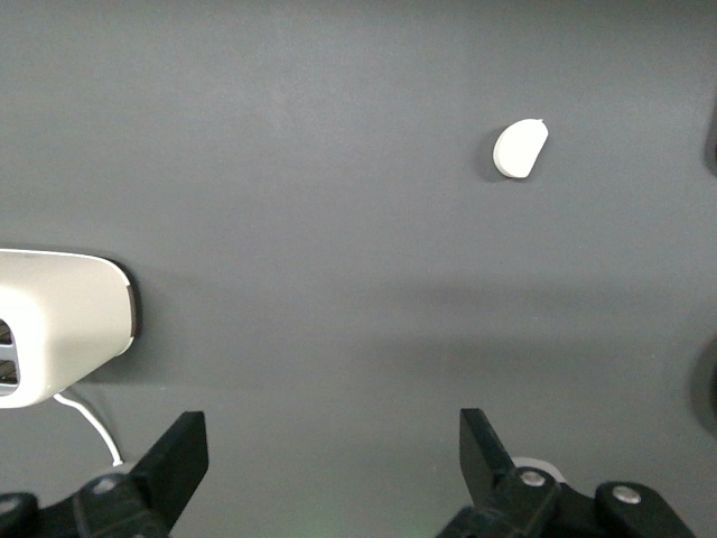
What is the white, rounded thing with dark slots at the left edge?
It looks like a toaster, only partly in view.
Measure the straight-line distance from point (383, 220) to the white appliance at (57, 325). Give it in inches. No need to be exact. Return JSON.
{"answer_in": 14}
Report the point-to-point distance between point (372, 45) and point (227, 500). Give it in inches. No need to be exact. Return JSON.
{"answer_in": 25}
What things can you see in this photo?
A white toaster with a cord, a small white object with a rounded end, and black gripper fingers over a grey surface.
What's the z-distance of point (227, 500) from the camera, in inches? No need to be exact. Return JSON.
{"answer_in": 25}
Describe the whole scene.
The camera looks onto a plain grey surface, with part of a white toaster and its cord at the left. A small white object with one rounded end sits alone toward the upper right. Black gripper parts reach in from the bottom, and dark shapes or shadows show at the right edge.
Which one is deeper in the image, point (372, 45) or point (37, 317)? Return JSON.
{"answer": "point (372, 45)"}
